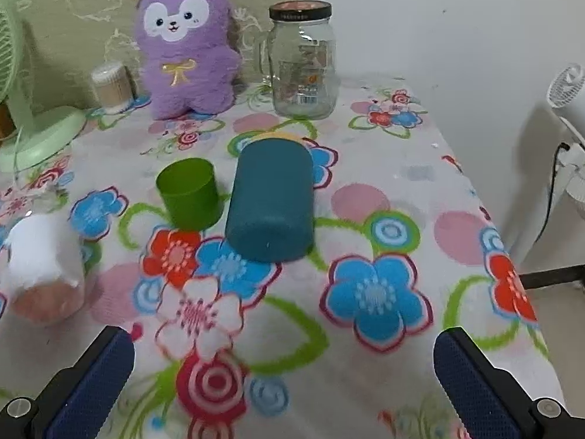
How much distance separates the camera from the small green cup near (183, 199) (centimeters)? 28.7 cm
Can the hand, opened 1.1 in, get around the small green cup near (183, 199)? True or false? false
